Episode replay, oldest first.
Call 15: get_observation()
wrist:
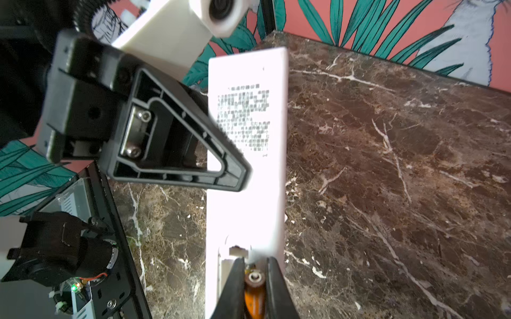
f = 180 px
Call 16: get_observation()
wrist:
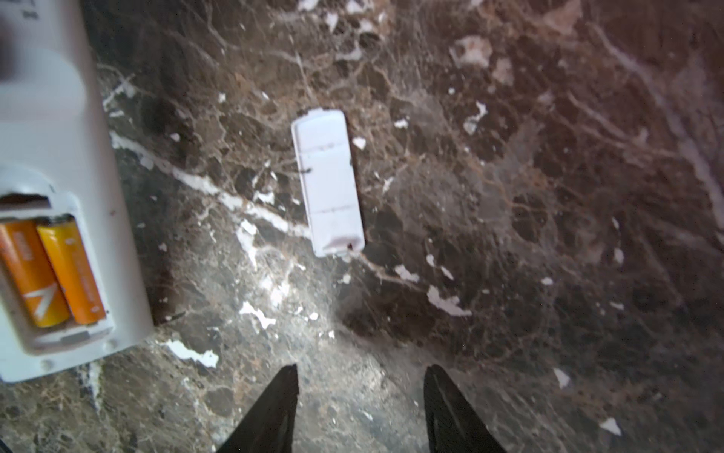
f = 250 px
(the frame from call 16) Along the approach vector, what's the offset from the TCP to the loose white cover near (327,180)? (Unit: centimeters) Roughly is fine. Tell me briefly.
Something like 5 centimeters.

